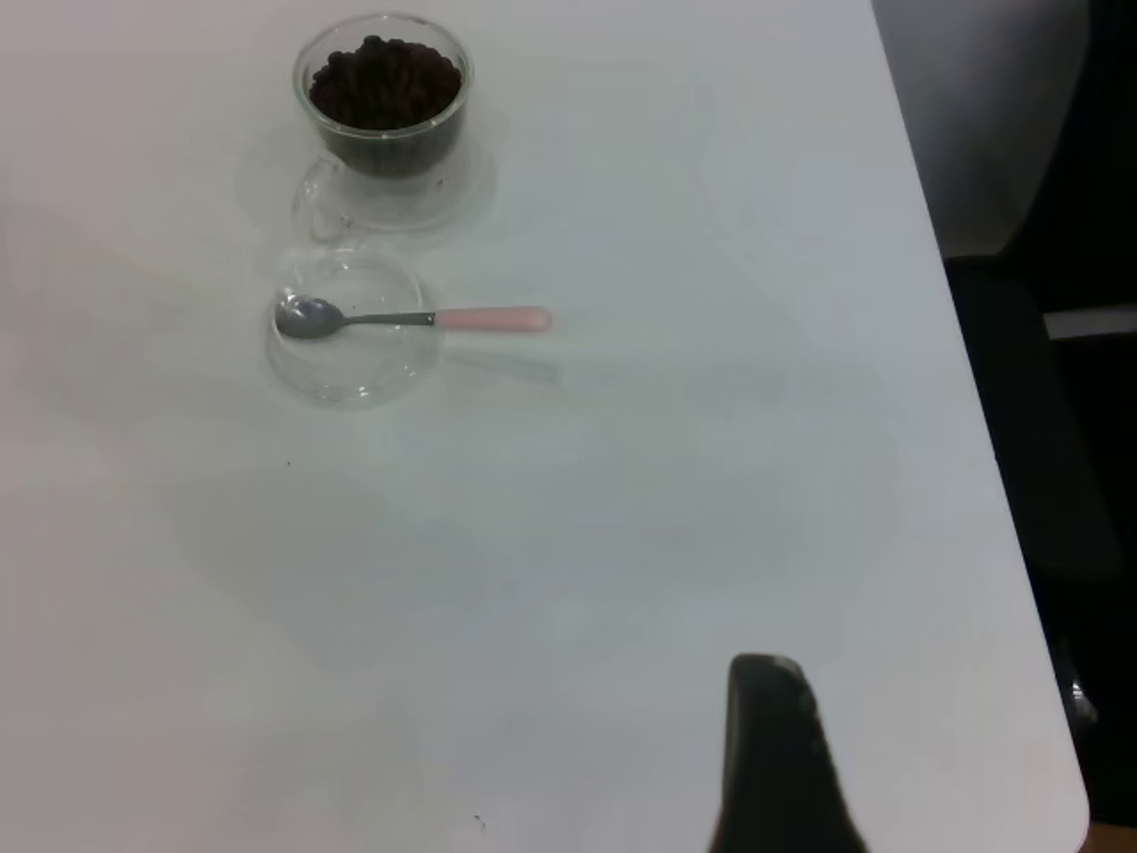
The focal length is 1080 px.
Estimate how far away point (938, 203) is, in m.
1.119
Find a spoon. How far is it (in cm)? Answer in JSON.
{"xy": [306, 318], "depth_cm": 54.0}
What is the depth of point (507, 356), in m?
0.540
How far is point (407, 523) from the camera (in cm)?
49.5
